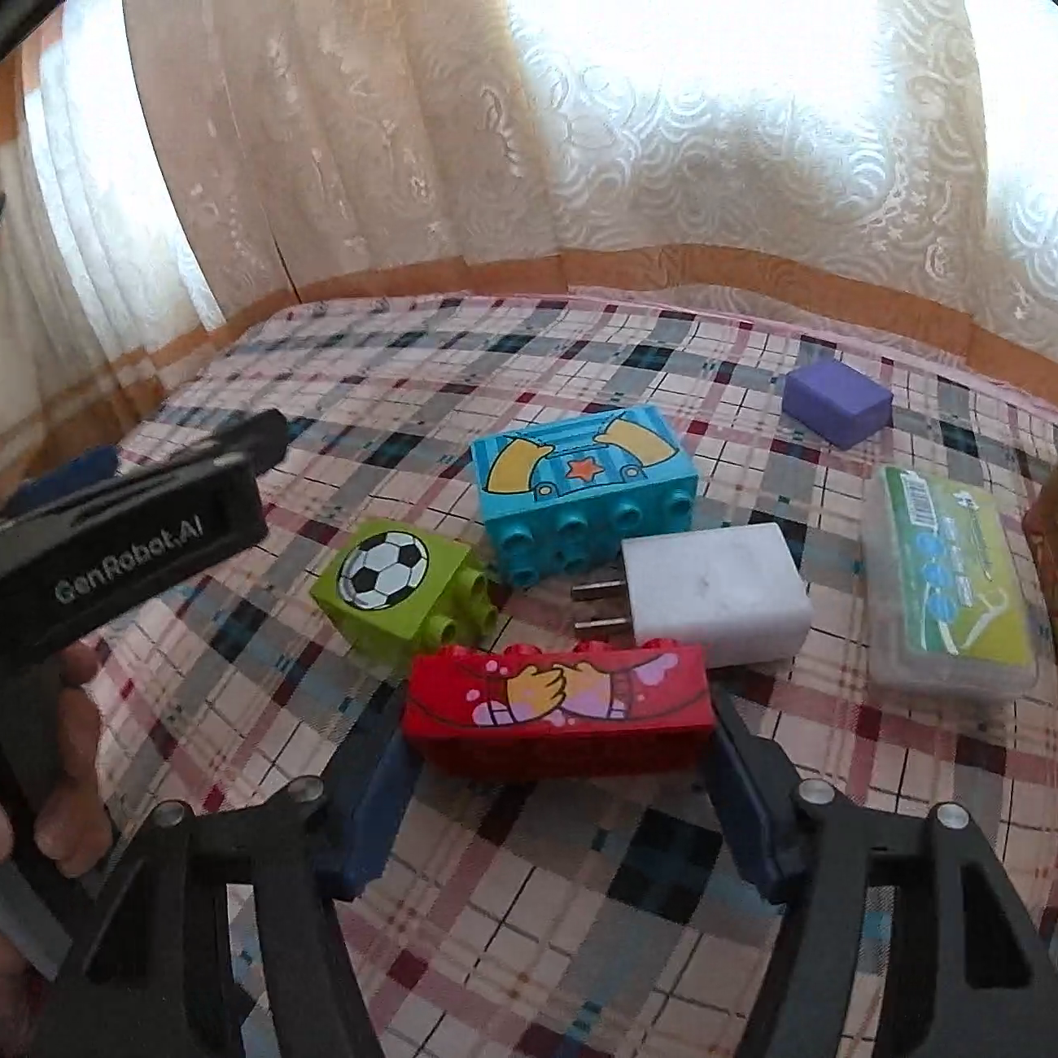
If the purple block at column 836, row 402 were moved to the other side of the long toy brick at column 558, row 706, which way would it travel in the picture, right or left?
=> left
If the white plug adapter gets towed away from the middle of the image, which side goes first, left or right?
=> right
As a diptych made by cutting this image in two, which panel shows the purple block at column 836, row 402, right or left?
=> right
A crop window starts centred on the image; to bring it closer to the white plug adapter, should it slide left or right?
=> right
